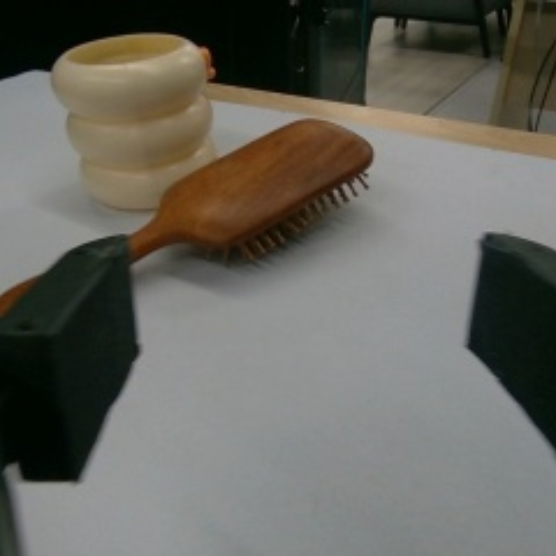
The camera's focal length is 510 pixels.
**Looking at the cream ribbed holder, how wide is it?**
approximately 3.8 in

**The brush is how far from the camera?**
approximately 11.2 in

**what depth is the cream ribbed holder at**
approximately 11.9 in

